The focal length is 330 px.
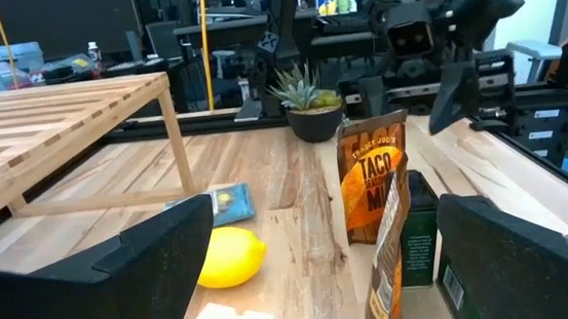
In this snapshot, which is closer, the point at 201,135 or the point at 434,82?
the point at 434,82

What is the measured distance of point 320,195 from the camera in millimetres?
450

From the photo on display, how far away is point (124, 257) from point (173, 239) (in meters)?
0.014

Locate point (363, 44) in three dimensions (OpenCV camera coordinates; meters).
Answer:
(0.257, -0.374, 1.071)

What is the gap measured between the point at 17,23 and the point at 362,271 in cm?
325.4

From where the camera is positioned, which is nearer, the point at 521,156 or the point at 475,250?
the point at 475,250

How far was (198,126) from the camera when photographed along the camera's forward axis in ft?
2.442

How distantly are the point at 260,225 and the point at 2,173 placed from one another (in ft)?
0.882

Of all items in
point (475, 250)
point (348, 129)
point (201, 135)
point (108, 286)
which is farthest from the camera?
point (201, 135)

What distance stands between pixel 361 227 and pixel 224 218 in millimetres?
163

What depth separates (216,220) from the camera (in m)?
0.400

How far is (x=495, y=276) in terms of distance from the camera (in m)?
0.079

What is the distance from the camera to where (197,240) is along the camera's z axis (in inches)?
3.66

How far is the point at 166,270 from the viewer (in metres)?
0.076

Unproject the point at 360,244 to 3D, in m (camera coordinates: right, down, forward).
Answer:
(0.081, 0.091, 0.355)

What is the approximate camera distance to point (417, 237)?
0.861ft

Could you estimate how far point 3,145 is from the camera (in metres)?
0.202

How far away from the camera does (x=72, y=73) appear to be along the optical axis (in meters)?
2.097

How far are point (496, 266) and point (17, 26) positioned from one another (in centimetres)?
337.9

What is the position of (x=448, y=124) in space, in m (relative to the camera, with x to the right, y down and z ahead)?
(0.165, -0.035, 0.330)

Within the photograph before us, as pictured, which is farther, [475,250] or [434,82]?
[434,82]

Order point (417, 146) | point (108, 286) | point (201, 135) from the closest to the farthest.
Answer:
point (108, 286) < point (417, 146) < point (201, 135)

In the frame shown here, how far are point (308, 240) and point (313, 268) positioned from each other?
0.141 feet
